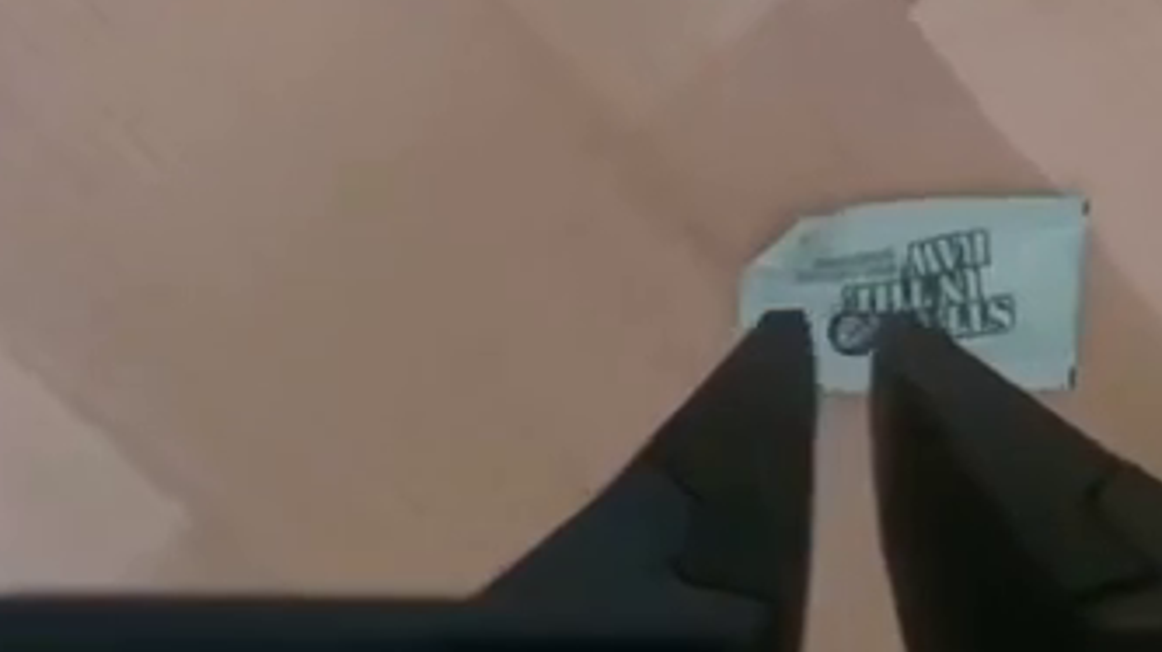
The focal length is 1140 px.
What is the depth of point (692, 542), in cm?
6.2
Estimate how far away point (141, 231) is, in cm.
17.3
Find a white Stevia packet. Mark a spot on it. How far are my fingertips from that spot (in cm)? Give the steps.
Where the fingertips would meet: pixel (835, 366), depth ≈ 10.9 cm
White Stevia packet: pixel (912, 294), depth ≈ 18.7 cm
Forward = object depth - fingertip depth = 18.7 - 10.9 = 7.8 cm
Right of the fingertips ≈ 2.0 cm
Down from the fingertips ≈ 0.1 cm
Straight-line distance = √(forward² + right² + down²) = √(7.8² + 2.0² + 0.1²) = 8.1 cm
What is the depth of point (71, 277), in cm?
17.3
